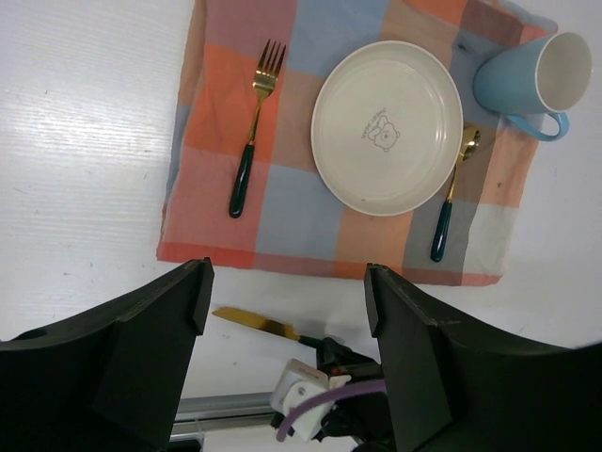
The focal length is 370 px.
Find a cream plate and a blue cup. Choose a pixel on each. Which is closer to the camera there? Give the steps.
Cream plate: pixel (348, 160), depth: about 44.4 cm
Blue cup: pixel (531, 75), depth: about 38.3 cm
Compare the depths: 38.3 < 44.4
Answer: blue cup
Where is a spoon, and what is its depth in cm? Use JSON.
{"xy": [442, 231], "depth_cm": 50.4}
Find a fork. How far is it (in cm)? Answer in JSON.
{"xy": [252, 132], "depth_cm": 40.2}
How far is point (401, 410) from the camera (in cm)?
10.6
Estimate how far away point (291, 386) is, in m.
0.32
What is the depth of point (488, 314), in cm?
58.0
